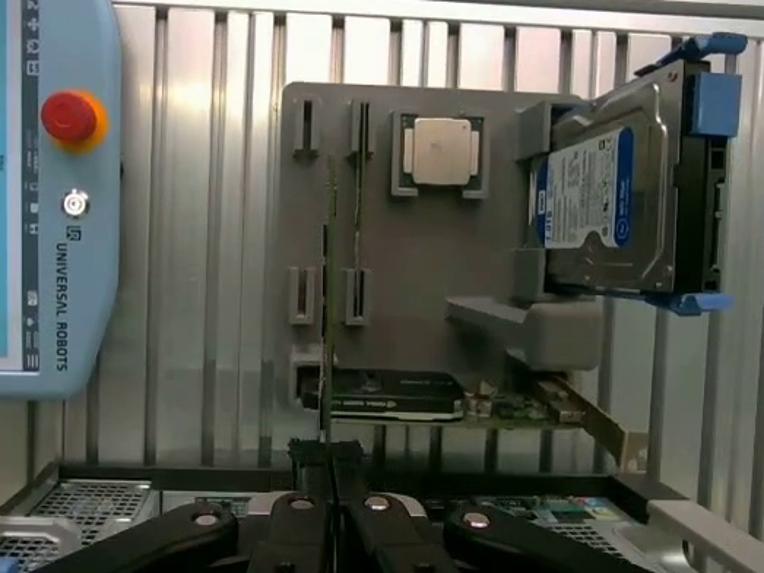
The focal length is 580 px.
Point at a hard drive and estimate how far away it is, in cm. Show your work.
Location: (627, 199)
Opposite edges: (623, 292), (633, 80)
Apparent span = sqrt((633 - 623)^2 + (292 - 80)^2) = 212 px
Real span: about 10.3 cm
Distance from the camera = focal length * real span / apparent span = 580 * 10.3 / 212 = 28.2 cm
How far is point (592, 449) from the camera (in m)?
0.407
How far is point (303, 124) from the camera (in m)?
0.366
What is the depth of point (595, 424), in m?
0.306
